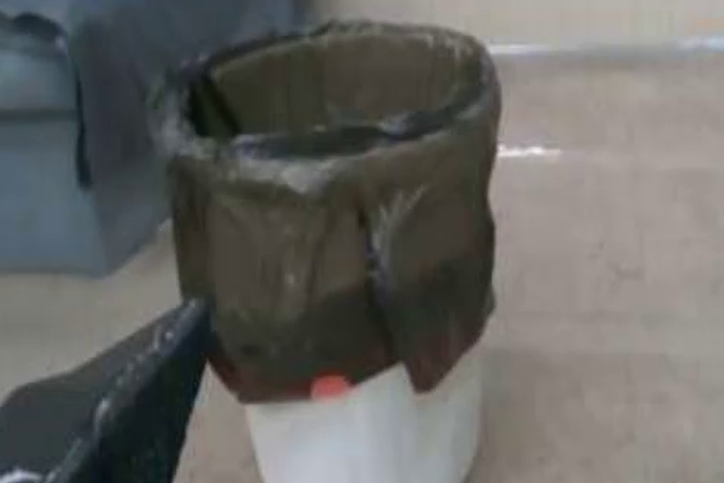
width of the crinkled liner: 213 mm
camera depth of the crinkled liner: 447 mm
